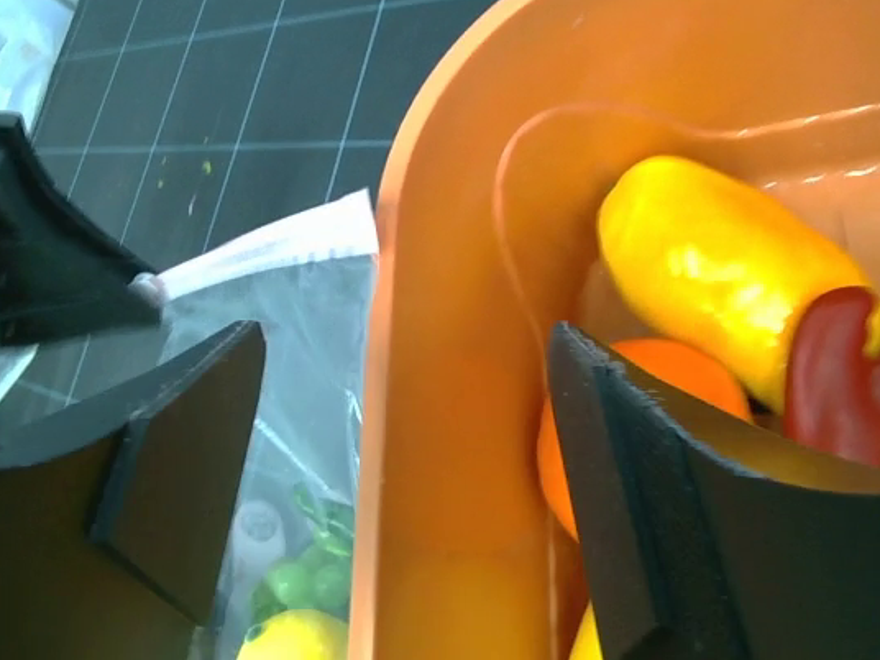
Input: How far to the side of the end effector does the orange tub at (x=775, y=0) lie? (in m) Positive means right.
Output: +0.101
